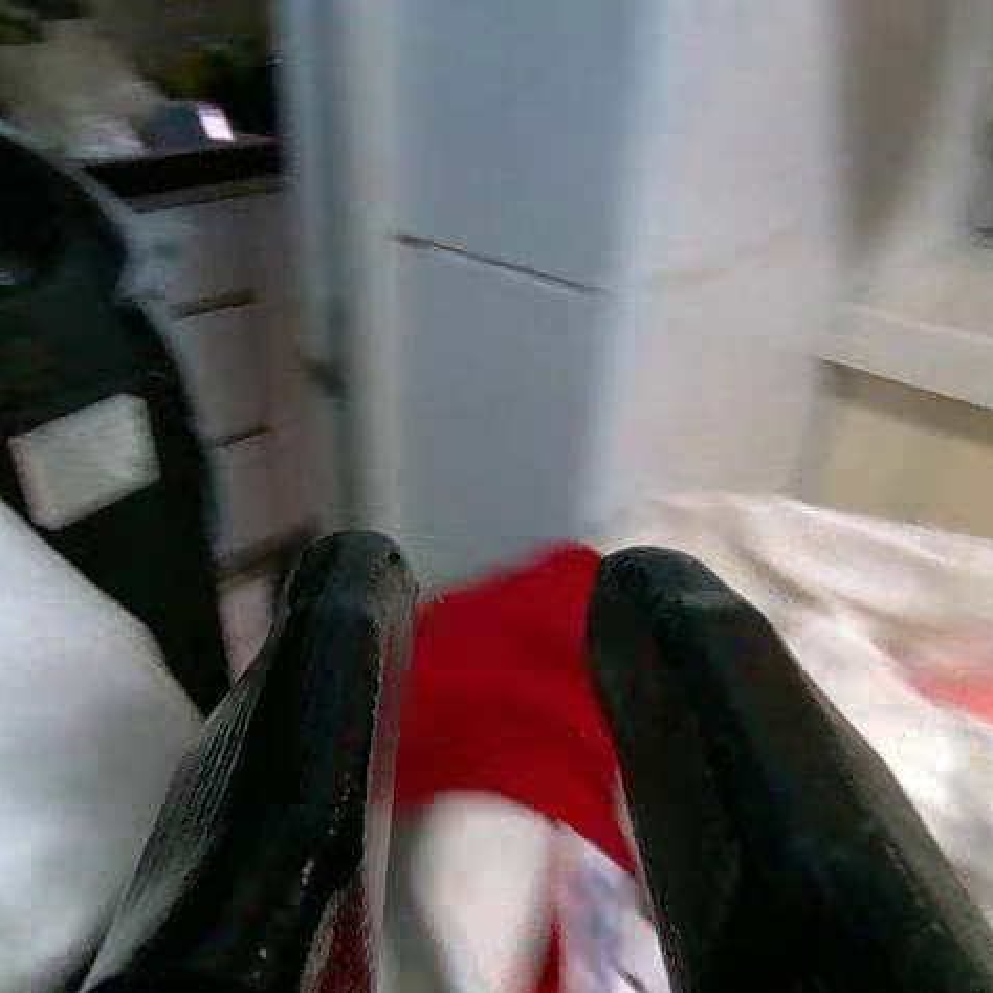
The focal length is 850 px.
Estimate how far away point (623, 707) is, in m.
0.090
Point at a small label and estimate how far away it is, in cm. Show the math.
Pixel: (86, 459)
Opposite edges: (23, 488), (152, 434)
Span in pixels = sqrt((152 - 23)**2 + (488 - 434)**2) = 140 px
True span ~ 7.2 cm
Distance from the camera = focal length * true span / span in pixels = 850 * 7.2 / 140 = 43.7 cm
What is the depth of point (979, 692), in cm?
36.6
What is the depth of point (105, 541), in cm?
45.0
